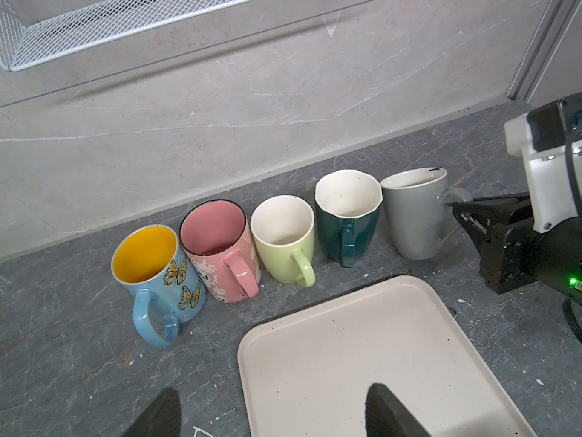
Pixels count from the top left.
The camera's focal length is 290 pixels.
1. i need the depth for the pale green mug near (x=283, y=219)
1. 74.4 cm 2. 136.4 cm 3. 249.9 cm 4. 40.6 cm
4.
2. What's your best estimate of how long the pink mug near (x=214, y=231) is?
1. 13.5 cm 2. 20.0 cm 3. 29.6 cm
1.
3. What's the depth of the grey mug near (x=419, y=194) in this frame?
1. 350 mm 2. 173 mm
1.
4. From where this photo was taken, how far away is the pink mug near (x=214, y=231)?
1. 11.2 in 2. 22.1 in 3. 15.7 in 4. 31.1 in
3.
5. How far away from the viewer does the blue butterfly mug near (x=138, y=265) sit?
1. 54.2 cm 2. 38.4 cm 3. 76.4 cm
2.
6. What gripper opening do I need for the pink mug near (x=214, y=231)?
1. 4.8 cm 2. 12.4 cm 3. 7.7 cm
3.
